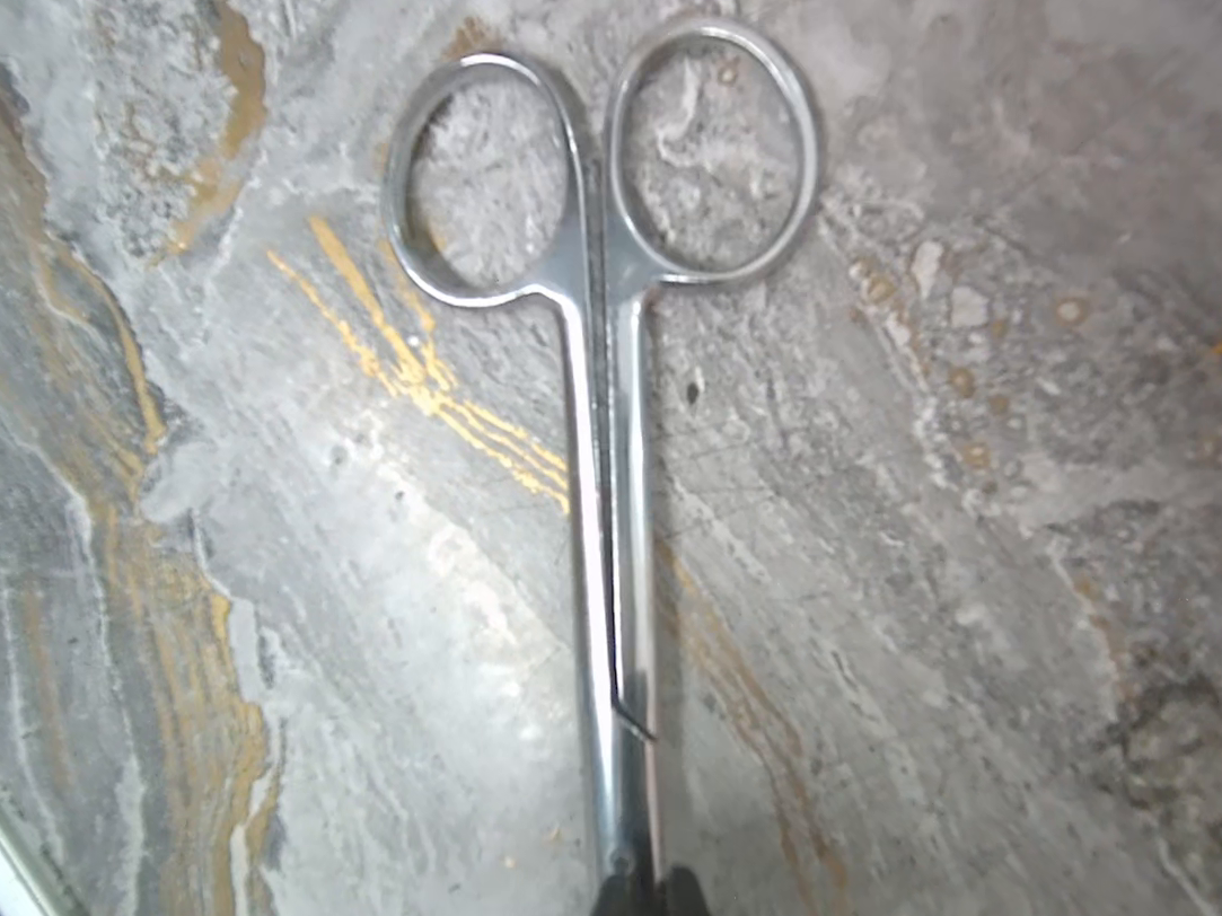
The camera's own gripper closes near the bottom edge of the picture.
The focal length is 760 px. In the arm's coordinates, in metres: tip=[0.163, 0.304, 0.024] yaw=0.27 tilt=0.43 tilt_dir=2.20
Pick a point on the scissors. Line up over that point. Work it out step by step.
Scissors: at (612, 475)
Spot straight below the gripper: (652, 856)
Offset right in the image ≈ -0.006 m
Offset up in the image ≈ 0.050 m
Image right, in the arm's axes = (cos(yaw), sin(yaw)) = (cos(0.27), sin(0.27)) = (0.964, 0.267)
Image up, in the arm's axes = (-sin(yaw), cos(yaw)) = (-0.267, 0.964)
Move = offset right × image right + offset up × image up = -0.006 × (0.964, 0.267) + 0.050 × (-0.267, 0.964) = (-0.019, 0.047) m
New position = tip + move = (0.163, 0.304) + (-0.019, 0.047) = (0.144, 0.351) m
Length of the move = √((-0.019)² + 0.047²) = 0.051 m
Lined up to begin with (within 0.02 m)? 0.051 ≥ 0.02, so no
